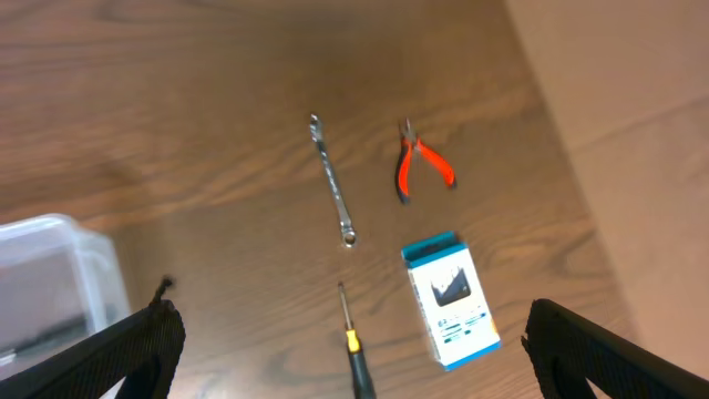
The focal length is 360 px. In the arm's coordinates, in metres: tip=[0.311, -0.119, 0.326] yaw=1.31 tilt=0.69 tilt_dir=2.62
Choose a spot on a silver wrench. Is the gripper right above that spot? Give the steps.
Silver wrench: pixel (348, 233)
Going straight down, the gripper lands at: (291, 294)
Offset right in the picture: about 0.066 m
Offset up in the picture: about 0.072 m
Picture right, in the arm's axes = (cos(yaw), sin(yaw)) = (cos(1.31), sin(1.31)) = (0.258, 0.966)
Picture up, in the arm's axes = (-sin(yaw), cos(yaw)) = (-0.966, 0.258)
Move = offset right * picture right + offset up * picture up = 0.066 * (0.258, 0.966) + 0.072 * (-0.966, 0.258) = (-0.053, 0.082) m
Goal = tip + move = (0.311, -0.119) + (-0.053, 0.082) = (0.258, -0.037) m
Length of the move = sqrt((-0.053)^2 + 0.082^2) = 0.098 m
Lined up (within 0.02 m)? 0.098 >= 0.02, so no
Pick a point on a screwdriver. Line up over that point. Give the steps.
Screwdriver: pixel (352, 348)
Going straight down, the gripper lands at: (291, 294)
Offset right in the picture: about 0.073 m
Offset up in the picture: about -0.060 m
Picture right, in the arm's axes = (cos(yaw), sin(yaw)) = (cos(1.31), sin(1.31)) = (0.258, 0.966)
Picture up, in the arm's axes = (-sin(yaw), cos(yaw)) = (-0.966, 0.258)
Move = offset right * picture right + offset up * picture up = 0.073 * (0.258, 0.966) + (-0.060) * (-0.966, 0.258) = (0.077, 0.055) m
Goal = tip + move = (0.311, -0.119) + (0.077, 0.055) = (0.388, -0.064) m
Length of the move = sqrt(0.077^2 + 0.055^2) = 0.095 m
Lined up before the move (within 0.02 m)? 0.095 >= 0.02, so no
